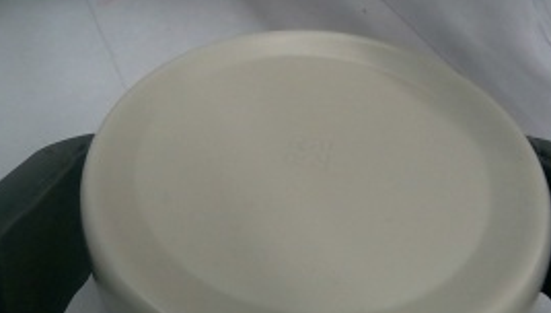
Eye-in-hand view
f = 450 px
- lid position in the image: x=317, y=182
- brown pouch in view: Nope
